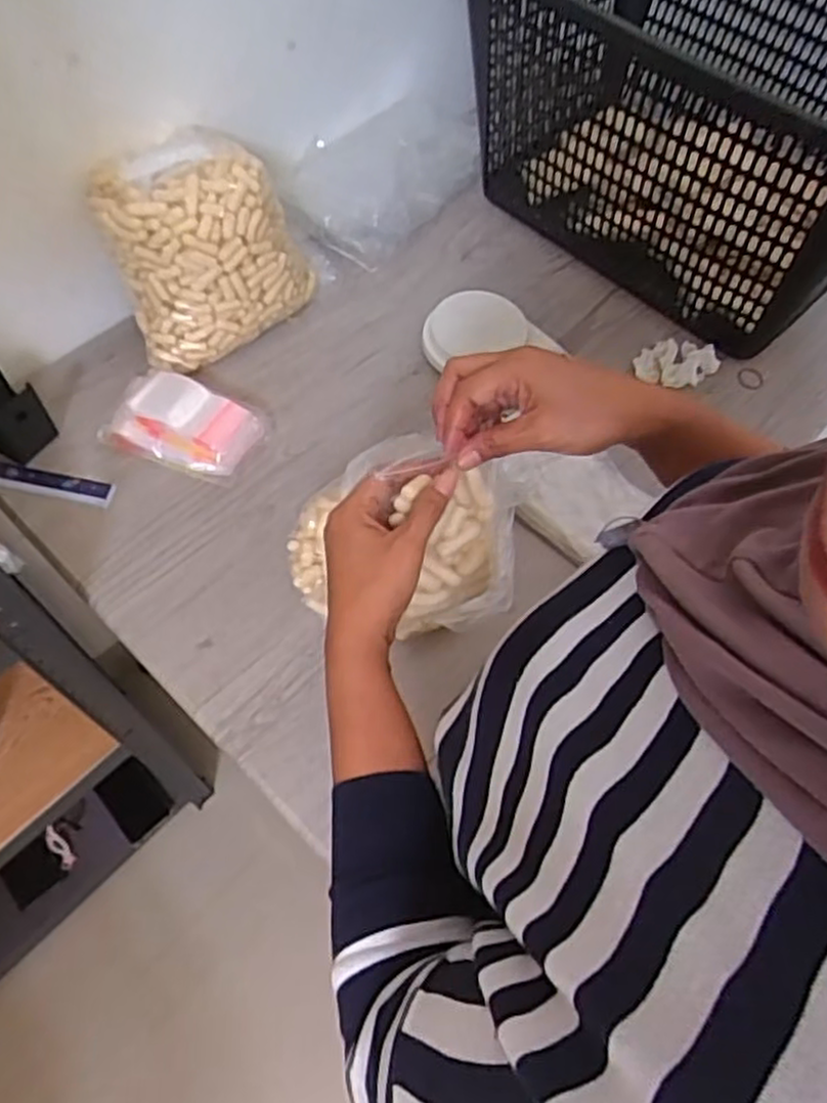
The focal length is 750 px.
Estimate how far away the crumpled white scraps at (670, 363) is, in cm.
89.5
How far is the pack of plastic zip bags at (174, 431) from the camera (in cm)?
81.0
